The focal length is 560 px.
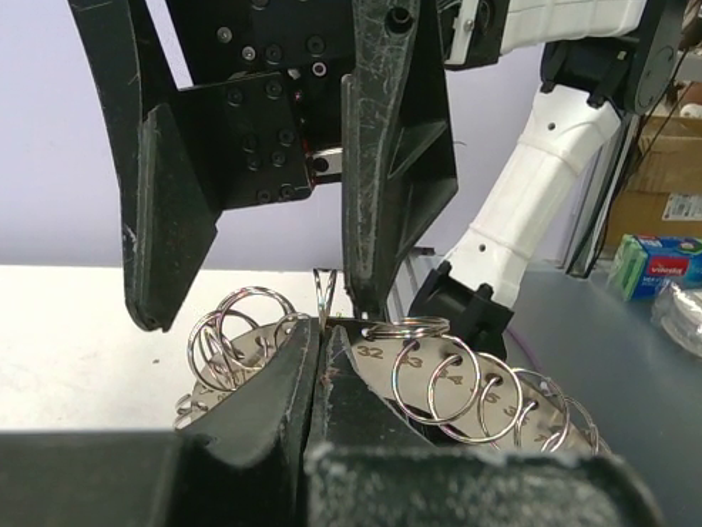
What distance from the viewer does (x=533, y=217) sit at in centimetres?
48.6

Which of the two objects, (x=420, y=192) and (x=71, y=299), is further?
(x=71, y=299)

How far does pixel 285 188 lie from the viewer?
20.5 cm

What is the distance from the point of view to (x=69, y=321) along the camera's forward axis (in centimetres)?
65.5

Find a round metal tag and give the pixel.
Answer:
[379, 359]

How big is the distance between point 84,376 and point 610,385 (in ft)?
1.889

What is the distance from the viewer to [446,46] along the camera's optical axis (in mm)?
289

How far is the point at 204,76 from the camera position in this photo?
0.192 m

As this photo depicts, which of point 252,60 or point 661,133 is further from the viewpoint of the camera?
point 661,133

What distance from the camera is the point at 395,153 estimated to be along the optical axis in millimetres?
170

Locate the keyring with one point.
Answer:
[463,382]

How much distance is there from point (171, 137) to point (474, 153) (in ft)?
2.150

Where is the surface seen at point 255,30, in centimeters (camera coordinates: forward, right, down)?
(17.9, -3.1, -7.5)

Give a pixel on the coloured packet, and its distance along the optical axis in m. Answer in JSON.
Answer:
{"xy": [668, 265], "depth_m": 0.746}

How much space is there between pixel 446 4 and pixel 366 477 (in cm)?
29.1

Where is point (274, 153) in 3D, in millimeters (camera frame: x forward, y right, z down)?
(199, -27, -39)

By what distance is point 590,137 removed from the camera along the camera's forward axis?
0.473 meters

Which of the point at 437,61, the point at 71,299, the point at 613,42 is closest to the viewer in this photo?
the point at 437,61

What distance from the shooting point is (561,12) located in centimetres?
36.8

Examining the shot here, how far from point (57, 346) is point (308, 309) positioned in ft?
0.961
